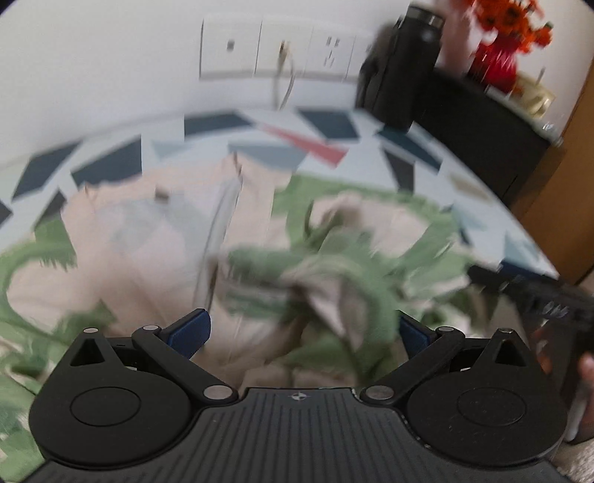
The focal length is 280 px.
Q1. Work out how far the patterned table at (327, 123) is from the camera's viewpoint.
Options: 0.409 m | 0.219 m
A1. 0.409 m

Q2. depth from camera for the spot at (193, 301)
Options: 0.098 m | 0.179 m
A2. 0.179 m

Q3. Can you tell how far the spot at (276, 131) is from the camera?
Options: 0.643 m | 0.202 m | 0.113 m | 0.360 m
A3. 0.360 m

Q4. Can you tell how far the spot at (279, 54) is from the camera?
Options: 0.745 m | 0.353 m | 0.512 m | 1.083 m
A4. 0.353 m

